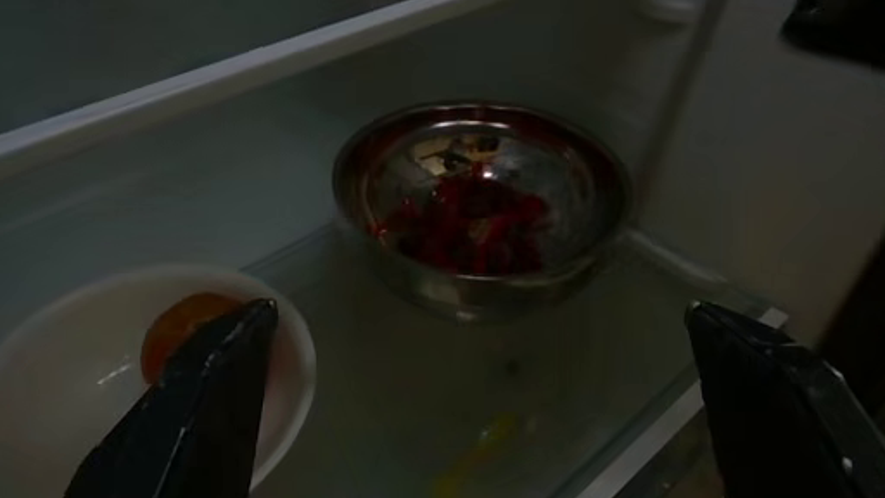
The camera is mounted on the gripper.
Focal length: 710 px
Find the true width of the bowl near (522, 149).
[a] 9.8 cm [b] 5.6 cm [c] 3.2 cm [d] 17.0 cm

[d] 17.0 cm

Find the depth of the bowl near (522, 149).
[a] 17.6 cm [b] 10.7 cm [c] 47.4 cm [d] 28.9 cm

[c] 47.4 cm

